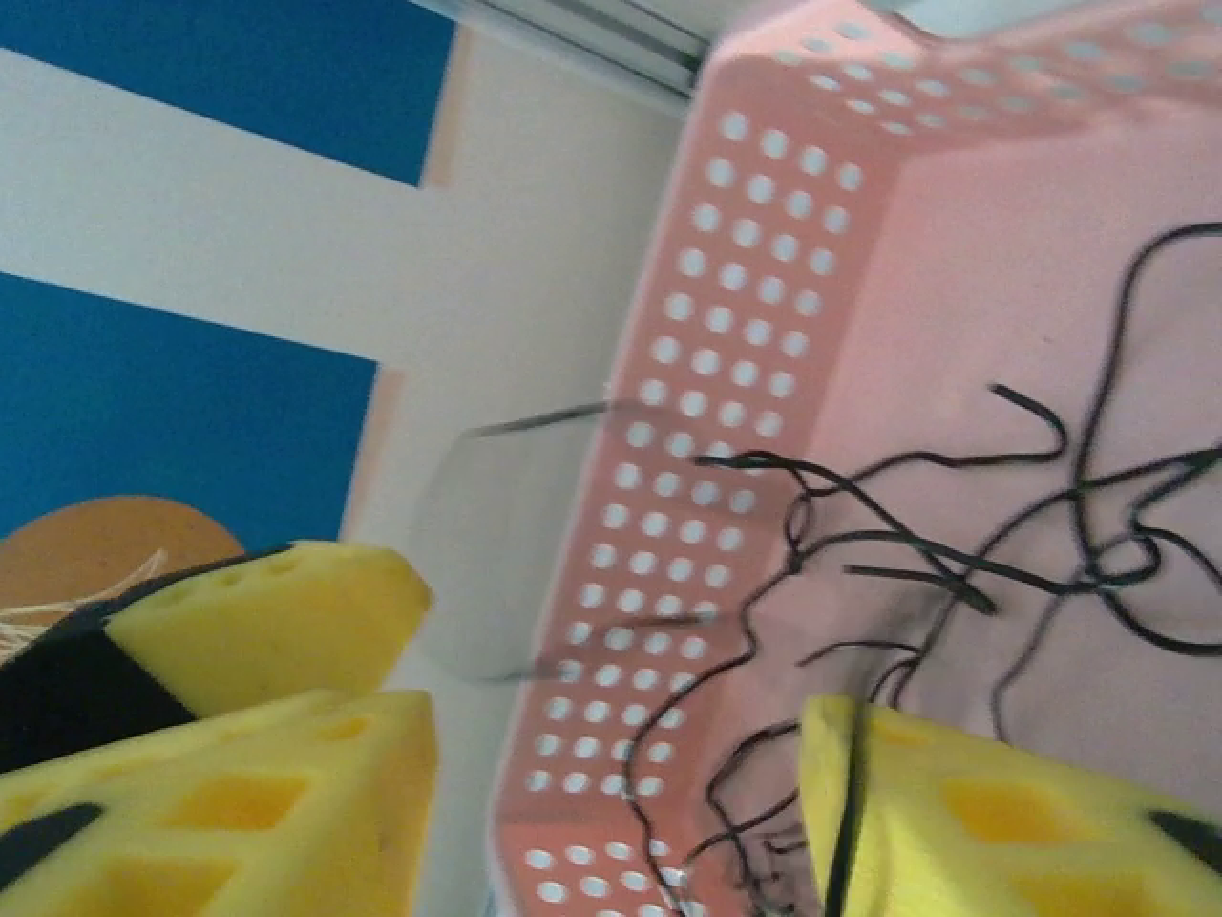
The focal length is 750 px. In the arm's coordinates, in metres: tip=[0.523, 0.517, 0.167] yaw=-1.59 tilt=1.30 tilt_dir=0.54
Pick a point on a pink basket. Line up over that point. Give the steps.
Pink basket: pixel (905, 218)
Where the gripper would land: (1208, 779)
Gap right in the picture ≈ -0.030 m
Gap up in the picture ≈ 0.176 m
Picture right, in the arm's axes = (cos(yaw), sin(yaw)) = (cos(-1.59), sin(-1.59)) = (-0.019, -1.000)
Picture up, in the arm's axes = (-sin(yaw), cos(yaw)) = (1.000, -0.019)
Move = gap right × picture right + gap up × picture up = -0.030 × (-0.019, -1.000) + 0.176 × (1.000, -0.019) = (0.177, 0.027) m
Target = tip + move = (0.523, 0.517) + (0.177, 0.027) = (0.700, 0.544) m
Distance to move = √(0.177² + 0.027²) = 0.179 m
Lined up to begin with (within 0.02 m)? 0.179 ≥ 0.02, so no
